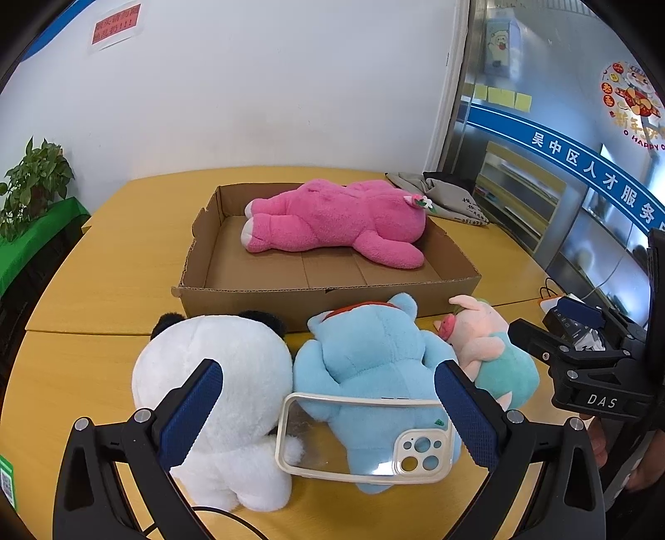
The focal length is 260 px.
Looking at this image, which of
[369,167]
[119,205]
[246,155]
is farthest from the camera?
[369,167]

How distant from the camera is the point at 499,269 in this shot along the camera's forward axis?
561mm

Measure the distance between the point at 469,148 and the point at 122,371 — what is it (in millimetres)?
1345

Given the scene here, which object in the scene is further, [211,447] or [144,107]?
[144,107]

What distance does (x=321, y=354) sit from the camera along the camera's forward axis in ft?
0.810

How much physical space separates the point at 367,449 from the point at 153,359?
0.638ft

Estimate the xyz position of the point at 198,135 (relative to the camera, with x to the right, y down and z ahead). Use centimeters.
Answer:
(-49.6, -57.1, 74.9)

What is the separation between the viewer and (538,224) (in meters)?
0.646

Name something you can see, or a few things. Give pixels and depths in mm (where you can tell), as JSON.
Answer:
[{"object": "pink plush bear", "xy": [333, 220], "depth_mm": 434}, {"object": "white panda plush", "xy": [251, 385], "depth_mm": 176}, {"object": "clear phone case", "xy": [366, 440]}, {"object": "shallow cardboard box", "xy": [324, 297], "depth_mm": 300}, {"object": "blue plush", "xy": [370, 366], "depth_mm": 228}]

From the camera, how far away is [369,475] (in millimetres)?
169

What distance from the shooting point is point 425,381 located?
21.7cm

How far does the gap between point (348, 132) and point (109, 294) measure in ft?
3.156

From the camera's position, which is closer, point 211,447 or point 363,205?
point 211,447

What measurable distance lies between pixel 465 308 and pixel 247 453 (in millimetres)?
317

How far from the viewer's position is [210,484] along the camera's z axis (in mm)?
144

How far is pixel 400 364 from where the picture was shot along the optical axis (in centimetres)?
22.6

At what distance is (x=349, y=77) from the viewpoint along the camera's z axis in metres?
0.723

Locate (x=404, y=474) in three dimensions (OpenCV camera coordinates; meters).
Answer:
(0.062, 0.156, 0.162)
